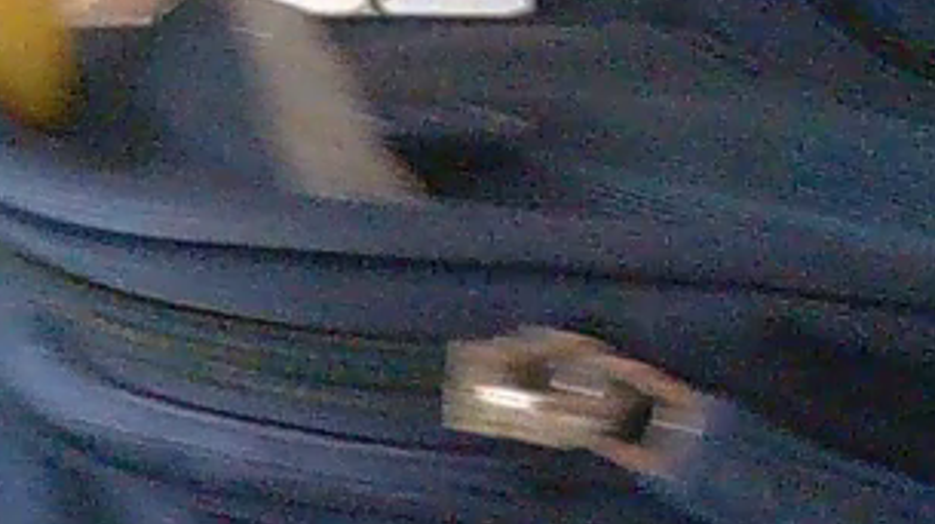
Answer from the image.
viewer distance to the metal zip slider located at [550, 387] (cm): 9.9
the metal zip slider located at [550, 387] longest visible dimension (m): 0.022
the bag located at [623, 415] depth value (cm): 10.1
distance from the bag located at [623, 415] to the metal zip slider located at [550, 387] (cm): 0.7
